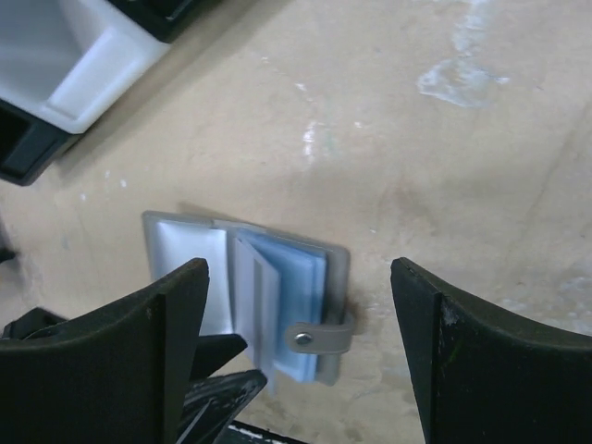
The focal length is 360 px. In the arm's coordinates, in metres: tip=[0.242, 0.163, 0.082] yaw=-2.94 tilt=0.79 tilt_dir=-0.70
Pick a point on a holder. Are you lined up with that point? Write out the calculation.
Holder: pixel (297, 269)
Going straight down, the gripper lands at: (365, 224)
Offset right in the picture ≈ -0.037 m
Offset up in the picture ≈ -0.031 m
Picture right, in the arm's axes = (cos(yaw), sin(yaw)) = (cos(-2.94), sin(-2.94)) = (-0.980, -0.200)
Picture up, in the arm's axes = (-sin(yaw), cos(yaw)) = (0.200, -0.980)
Move = offset right × picture right + offset up × picture up = -0.037 × (-0.980, -0.200) + (-0.031) × (0.200, -0.980) = (0.030, 0.038) m
Goal = tip + move = (0.242, 0.163) + (0.030, 0.038) = (0.272, 0.201) m
Distance to move = √(0.030² + 0.038²) = 0.048 m
Lined up (within 0.02 m)? 0.048 ≥ 0.02, so no
